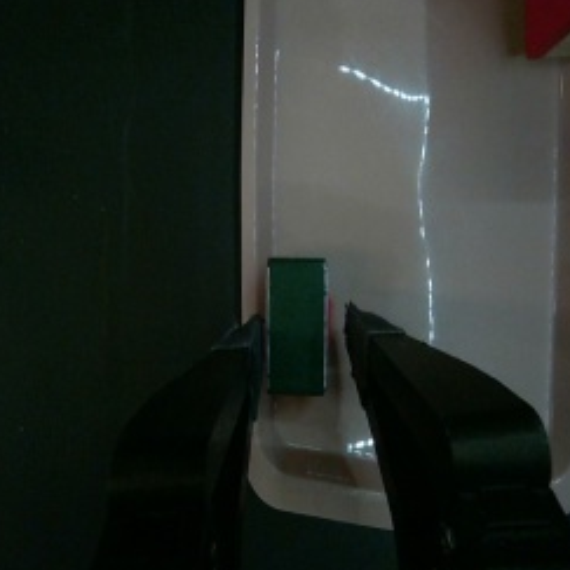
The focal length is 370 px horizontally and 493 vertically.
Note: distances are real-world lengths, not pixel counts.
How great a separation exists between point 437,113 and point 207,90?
0.096 meters

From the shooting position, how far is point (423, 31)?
147 millimetres

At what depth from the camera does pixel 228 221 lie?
0.515 ft

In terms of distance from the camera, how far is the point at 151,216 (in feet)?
0.523

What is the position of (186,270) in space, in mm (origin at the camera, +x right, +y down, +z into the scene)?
(-42, -5, 159)

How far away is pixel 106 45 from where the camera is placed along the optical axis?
0.524ft

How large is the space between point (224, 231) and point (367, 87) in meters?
0.074

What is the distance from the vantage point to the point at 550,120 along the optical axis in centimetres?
14.6

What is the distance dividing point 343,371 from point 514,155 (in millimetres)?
95

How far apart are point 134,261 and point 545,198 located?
0.172 meters

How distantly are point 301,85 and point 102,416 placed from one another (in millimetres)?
138

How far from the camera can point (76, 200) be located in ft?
0.528

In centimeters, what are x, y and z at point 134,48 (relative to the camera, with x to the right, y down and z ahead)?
(-6.5, -7.7, 15.9)

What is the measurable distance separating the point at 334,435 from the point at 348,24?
127 millimetres

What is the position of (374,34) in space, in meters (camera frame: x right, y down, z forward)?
(0.036, -0.076, 0.148)

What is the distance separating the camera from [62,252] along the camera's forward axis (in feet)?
0.531

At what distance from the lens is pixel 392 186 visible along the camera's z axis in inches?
5.87

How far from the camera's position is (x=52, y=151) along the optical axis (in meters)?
0.161
